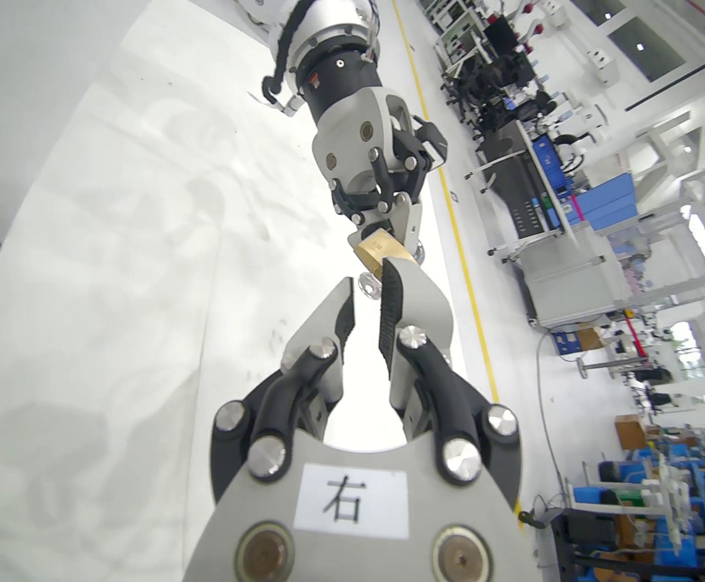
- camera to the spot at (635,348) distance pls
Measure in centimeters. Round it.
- It's roughly 385 centimeters from the lens.
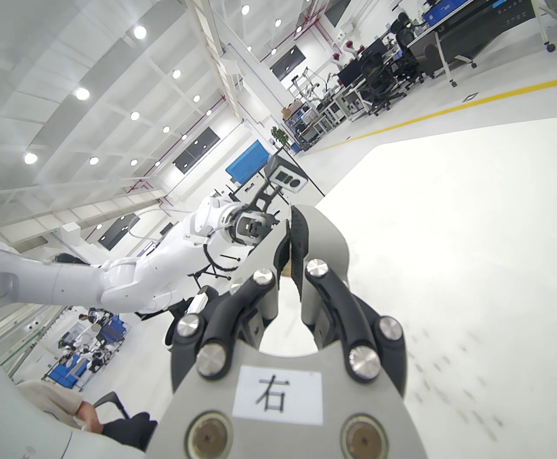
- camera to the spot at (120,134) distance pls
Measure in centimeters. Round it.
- It's roughly 455 centimeters from the lens.
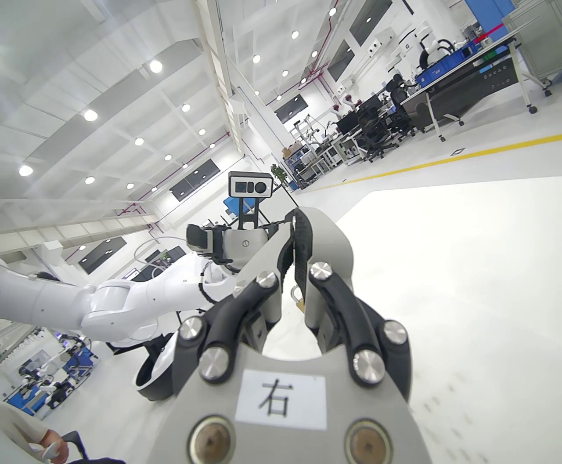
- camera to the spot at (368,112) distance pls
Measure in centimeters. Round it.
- It's roughly 472 centimeters from the lens.
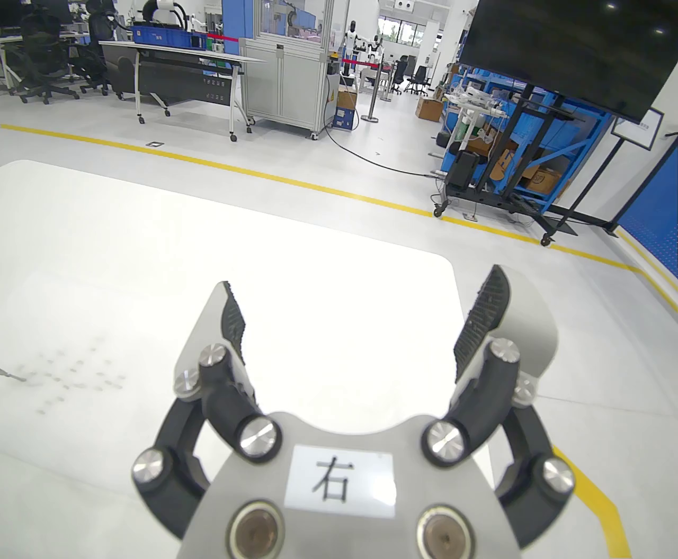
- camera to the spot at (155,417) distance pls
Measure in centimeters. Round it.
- It's roughly 23 centimeters from the lens.
